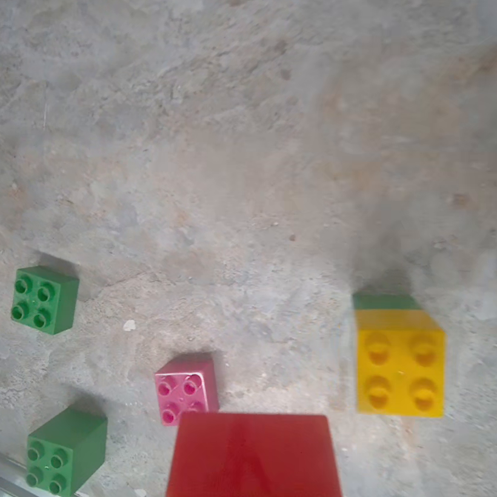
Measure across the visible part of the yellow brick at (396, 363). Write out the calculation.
Real size ≈ 3.2 cm
Edge pixels: (357, 363), (444, 363)
Size in pixels = 444 - 357 = 87 px
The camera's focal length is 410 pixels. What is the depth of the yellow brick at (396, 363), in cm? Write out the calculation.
Depth = focal length * real size / size in pixels = 410 * 3.2 / 87 = 15.1 cm
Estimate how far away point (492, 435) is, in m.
0.23
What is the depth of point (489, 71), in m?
0.20
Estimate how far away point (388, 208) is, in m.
0.22
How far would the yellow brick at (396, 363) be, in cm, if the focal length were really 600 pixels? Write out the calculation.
Depth = focal length * real size / size in pixels = 600 * 3.2 / 87 = 22.1 cm
